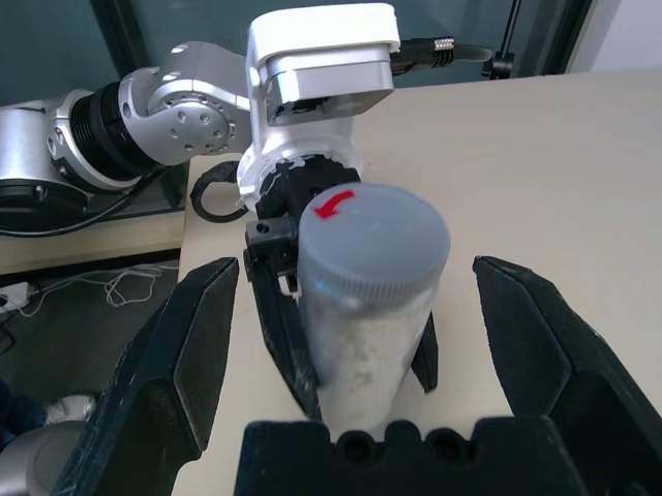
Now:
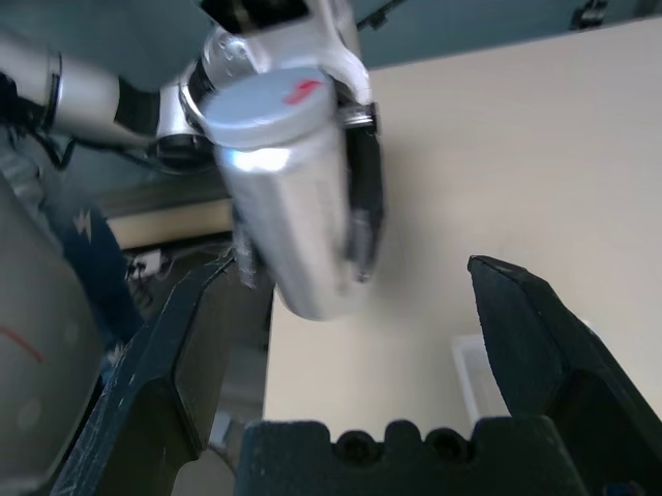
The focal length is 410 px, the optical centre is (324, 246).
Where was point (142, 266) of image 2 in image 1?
[2, 299]
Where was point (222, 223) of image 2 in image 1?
[110, 249]
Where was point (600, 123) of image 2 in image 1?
[520, 177]
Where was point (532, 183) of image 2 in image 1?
[463, 241]
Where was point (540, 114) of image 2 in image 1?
[463, 162]
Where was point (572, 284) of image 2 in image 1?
hidden
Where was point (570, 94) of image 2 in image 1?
[488, 143]
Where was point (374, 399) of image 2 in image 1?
out of view
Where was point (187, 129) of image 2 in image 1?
[38, 170]
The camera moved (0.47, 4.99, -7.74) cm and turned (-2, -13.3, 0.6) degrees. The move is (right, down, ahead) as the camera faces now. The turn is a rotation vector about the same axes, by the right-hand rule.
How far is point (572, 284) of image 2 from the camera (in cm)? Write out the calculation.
In image 1: hidden, so can't triangulate
Depth ≈ 35.8 cm
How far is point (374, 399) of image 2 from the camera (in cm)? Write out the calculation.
In image 1: out of view, so can't triangulate
Depth ≈ 31.8 cm
